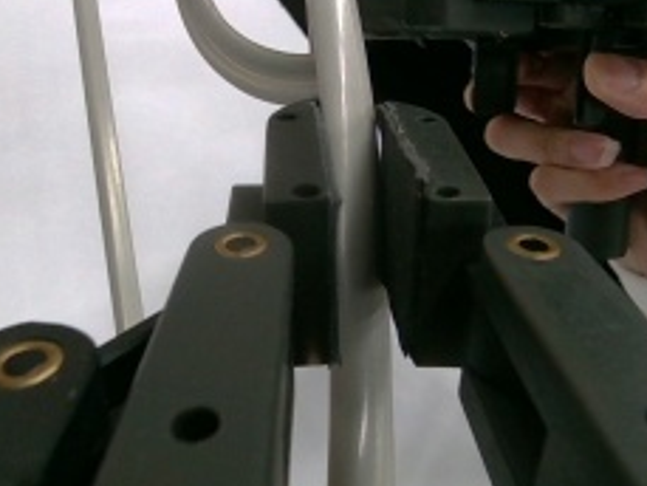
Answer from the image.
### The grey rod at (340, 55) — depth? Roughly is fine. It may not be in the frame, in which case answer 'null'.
11 cm

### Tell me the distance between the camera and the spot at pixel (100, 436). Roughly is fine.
6 cm

